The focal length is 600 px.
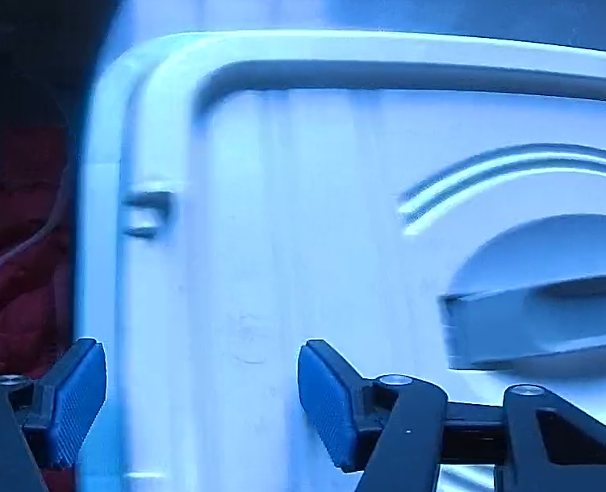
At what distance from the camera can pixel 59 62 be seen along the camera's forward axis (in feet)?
2.486

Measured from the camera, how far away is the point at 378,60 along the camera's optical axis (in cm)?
21.8

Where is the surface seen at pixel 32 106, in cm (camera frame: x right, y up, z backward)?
(-35.3, 18.3, -70.6)

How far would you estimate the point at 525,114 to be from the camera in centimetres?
22.8

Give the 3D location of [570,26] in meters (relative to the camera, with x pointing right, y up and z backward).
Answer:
(0.293, 0.226, -0.559)

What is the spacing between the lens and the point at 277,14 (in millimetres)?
489

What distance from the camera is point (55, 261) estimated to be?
0.616 metres

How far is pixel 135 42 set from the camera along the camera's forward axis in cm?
46.0

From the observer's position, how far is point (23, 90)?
71.4 cm

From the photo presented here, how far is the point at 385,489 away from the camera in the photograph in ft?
0.242

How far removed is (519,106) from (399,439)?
18.2 cm

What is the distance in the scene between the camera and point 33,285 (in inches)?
23.63

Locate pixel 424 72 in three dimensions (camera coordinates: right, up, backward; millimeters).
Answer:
(48, 67, -221)
